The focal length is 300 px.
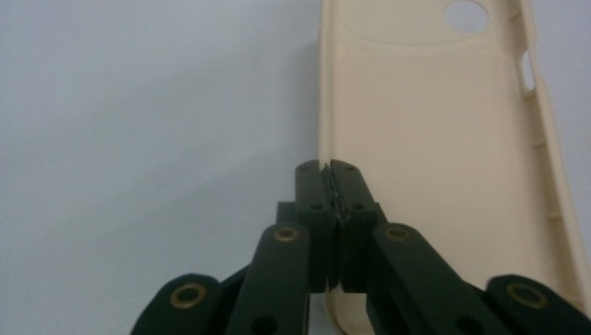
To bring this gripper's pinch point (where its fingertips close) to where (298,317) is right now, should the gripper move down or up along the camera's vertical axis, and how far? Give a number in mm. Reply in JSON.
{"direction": "down", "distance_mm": 17}

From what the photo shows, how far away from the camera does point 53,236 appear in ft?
0.399

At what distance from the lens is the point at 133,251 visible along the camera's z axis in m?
0.123

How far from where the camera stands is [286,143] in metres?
0.149

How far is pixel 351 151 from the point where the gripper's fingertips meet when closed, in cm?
3.7

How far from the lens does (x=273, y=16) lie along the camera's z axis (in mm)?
181

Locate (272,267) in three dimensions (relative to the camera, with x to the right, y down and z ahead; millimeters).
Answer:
(-5, 20, 61)

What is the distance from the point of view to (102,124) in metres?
0.142

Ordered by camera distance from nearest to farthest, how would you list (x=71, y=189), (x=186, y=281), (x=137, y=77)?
(x=186, y=281), (x=71, y=189), (x=137, y=77)

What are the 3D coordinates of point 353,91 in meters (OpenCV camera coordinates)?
(0.030, -0.041, 0.161)

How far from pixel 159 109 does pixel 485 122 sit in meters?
0.171

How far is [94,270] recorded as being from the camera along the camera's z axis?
0.118m

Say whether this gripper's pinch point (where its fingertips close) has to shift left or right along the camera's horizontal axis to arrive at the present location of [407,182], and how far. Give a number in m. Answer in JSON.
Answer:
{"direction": "right", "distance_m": 0.041}

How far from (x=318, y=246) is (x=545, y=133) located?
15.6cm

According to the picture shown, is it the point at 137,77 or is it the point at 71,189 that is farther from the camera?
the point at 137,77

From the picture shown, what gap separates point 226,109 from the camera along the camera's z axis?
153 mm

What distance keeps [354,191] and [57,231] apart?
0.121 m

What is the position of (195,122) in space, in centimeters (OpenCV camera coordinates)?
(-4.9, -2.2, 14.9)

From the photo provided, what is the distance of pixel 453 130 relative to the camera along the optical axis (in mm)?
159

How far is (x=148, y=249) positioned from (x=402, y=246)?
0.103 metres

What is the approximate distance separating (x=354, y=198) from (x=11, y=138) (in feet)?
0.507

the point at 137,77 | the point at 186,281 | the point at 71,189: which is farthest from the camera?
the point at 137,77

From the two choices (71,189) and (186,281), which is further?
(71,189)

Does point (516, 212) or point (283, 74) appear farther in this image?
point (283, 74)

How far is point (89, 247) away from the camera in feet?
0.399

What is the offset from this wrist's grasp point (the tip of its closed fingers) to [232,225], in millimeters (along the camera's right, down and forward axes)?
(-37, 17, 18)

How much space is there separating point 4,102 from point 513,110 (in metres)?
0.260
